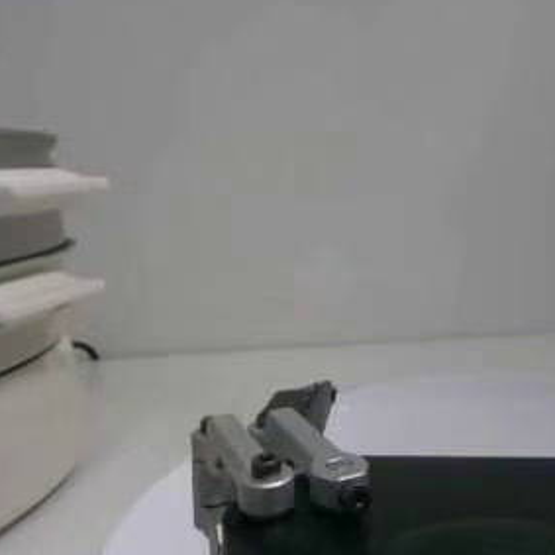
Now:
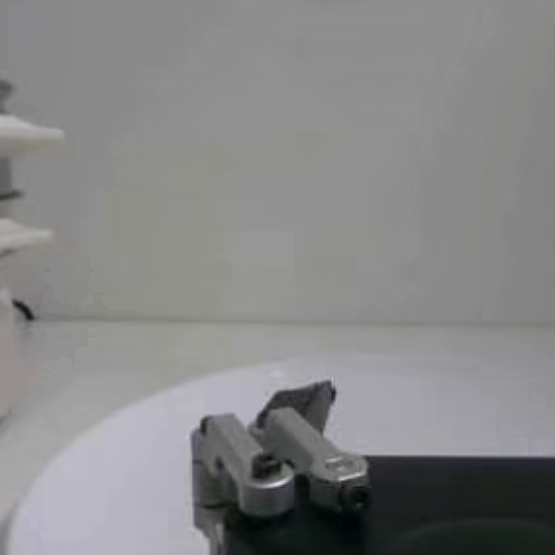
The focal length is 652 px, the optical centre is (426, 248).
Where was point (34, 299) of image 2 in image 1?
[97, 337]
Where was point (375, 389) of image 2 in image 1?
[442, 413]
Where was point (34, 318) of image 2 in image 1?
[99, 358]
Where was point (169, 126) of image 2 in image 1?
[213, 157]
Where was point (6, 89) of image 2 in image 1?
[51, 140]
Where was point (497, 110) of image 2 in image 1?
[542, 109]
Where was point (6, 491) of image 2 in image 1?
[81, 549]
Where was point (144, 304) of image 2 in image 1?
[203, 336]
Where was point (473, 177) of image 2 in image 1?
[523, 180]
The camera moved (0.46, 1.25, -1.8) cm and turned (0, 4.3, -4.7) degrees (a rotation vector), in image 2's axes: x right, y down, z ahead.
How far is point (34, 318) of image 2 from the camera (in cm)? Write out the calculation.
In image 1: (99, 358)
Lens distortion: small
Without the rotation = (99, 358) rotated by (0, -4.3, 4.7) degrees = (27, 332)
Parallax in y = 332 - 318 = 14 px
Pixels from centre = 332 - 248 = 84 px
Depth = (focal length * move down - pixels from centre * move ahead) / parallax = (652 * 1.25 - 84 * (-1.8)) / 14 = (815 - (-151.2)) / 14 = 966.2 / 14 = 69.0 cm
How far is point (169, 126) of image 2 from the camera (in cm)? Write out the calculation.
In image 1: (213, 157)
Lens distortion: small
Without the rotation = (213, 157) rotated by (0, -4.3, 4.7) degrees = (166, 135)
Parallax in y = 135 - 126 = 9 px, too small to triangulate
Depth: about 66.4 cm
